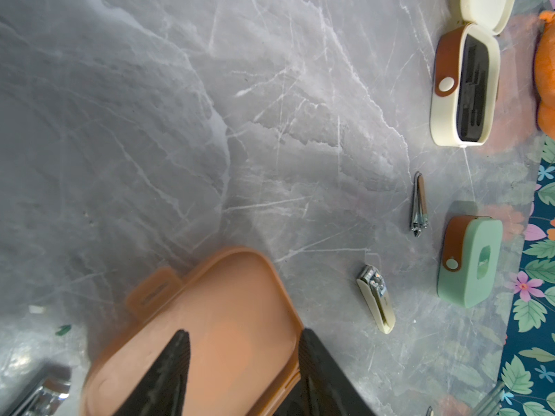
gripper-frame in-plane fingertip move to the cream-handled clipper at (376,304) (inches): 5 to the right, then 3 down
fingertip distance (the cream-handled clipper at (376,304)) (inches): 7
